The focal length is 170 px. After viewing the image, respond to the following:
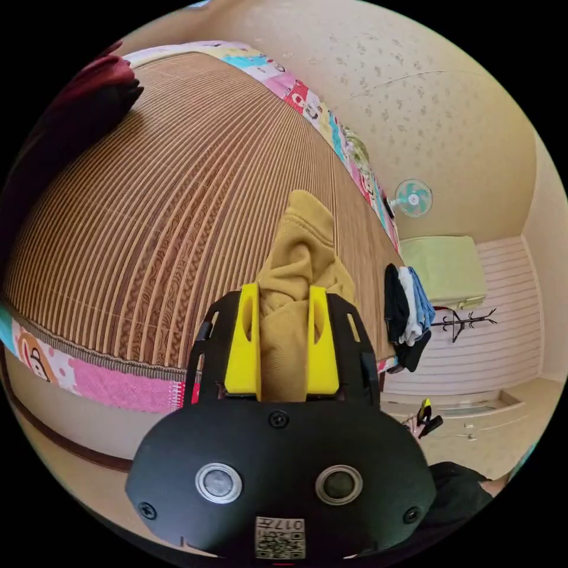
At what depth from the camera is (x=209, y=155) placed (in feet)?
0.617

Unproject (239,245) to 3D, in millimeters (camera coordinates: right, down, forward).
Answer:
(-60, -58, 209)

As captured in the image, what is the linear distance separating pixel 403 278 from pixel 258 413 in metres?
0.897

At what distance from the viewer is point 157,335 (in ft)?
0.427

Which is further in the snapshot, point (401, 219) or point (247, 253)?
point (401, 219)

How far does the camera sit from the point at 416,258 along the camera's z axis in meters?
1.854

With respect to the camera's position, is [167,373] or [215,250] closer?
[167,373]

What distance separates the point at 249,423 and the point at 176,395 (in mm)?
146

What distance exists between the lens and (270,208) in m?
0.256

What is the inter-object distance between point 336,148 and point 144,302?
3.080 feet

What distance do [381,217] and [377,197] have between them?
0.211 metres

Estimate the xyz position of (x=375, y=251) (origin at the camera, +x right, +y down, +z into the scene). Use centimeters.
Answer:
(41.1, -17.7, 69.8)

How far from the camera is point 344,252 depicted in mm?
435

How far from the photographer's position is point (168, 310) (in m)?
0.141

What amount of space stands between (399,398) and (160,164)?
3.057m

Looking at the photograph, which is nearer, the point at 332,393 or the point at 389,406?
the point at 332,393

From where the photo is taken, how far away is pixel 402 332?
2.200 feet

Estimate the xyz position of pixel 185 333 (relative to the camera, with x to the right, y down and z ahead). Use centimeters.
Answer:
(-10.2, 4.4, 14.9)

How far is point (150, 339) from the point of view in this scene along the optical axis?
12.5 centimetres

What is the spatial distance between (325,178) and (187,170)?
412 mm

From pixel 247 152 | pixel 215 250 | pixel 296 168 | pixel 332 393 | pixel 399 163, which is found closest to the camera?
pixel 332 393

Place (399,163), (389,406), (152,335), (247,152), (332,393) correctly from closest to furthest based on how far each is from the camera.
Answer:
1. (332,393)
2. (152,335)
3. (247,152)
4. (399,163)
5. (389,406)

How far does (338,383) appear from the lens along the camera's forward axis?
6.3 centimetres
